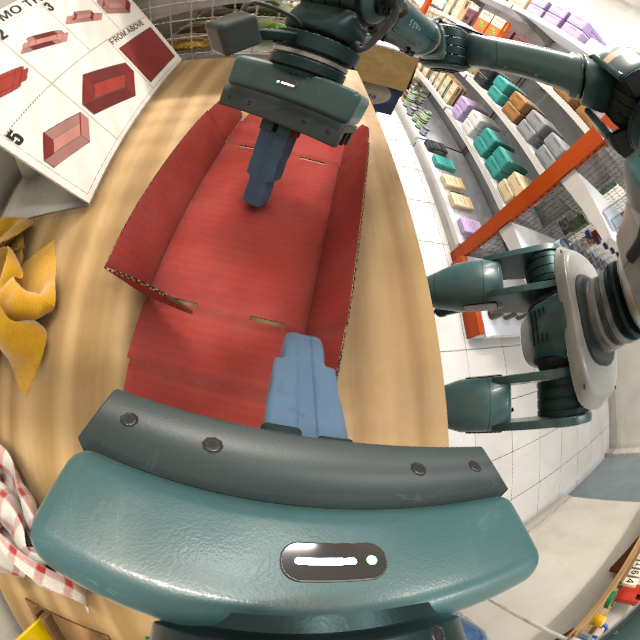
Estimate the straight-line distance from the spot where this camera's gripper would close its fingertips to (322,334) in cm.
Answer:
5.4

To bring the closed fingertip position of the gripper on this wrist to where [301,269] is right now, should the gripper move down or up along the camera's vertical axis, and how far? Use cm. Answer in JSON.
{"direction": "up", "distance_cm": 6.1}

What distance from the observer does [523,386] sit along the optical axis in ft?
4.13

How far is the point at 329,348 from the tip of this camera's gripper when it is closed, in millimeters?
43

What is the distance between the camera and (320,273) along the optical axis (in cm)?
23.7

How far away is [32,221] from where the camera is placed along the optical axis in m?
0.18

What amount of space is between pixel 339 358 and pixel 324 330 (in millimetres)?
32

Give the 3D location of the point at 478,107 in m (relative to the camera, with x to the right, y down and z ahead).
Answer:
(0.962, -1.290, 1.113)

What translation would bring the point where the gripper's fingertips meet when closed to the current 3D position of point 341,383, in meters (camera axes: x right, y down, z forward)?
(0.029, 0.035, 0.069)

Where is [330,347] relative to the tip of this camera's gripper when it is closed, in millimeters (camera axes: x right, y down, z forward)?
(18, 2, 38)

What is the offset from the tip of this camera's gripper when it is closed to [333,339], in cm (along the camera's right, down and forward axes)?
(2.0, -0.3, 3.8)

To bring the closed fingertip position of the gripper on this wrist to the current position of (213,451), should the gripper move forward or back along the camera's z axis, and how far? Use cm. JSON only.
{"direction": "back", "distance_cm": 10.1}

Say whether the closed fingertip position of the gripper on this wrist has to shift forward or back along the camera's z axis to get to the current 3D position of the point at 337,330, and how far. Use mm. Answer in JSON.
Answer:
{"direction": "forward", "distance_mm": 38}

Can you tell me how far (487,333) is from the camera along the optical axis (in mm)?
1154

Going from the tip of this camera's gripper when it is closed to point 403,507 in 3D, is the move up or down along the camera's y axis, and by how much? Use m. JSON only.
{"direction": "down", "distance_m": 0.026}

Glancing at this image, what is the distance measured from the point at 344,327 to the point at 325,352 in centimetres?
2.3

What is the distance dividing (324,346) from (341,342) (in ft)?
0.06

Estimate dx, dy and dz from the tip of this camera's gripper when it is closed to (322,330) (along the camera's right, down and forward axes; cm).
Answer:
(1.3, -0.9, 5.3)

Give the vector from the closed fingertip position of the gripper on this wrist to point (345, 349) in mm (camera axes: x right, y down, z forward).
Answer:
(32, 8, 78)

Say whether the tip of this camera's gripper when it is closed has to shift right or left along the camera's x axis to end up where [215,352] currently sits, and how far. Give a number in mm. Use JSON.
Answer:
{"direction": "left", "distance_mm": 71}
